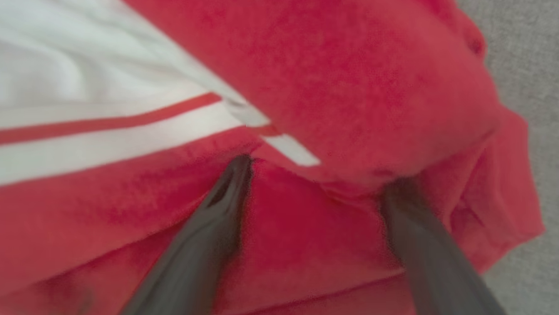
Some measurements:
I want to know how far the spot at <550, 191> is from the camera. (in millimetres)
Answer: 77 mm.
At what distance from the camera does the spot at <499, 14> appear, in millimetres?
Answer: 71 mm.
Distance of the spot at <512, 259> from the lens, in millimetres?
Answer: 82 mm.
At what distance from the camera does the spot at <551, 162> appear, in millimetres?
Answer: 75 mm.
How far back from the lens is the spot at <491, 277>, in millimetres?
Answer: 85 mm.
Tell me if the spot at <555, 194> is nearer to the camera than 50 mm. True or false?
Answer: False.
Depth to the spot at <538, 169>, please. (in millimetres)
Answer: 76 mm.
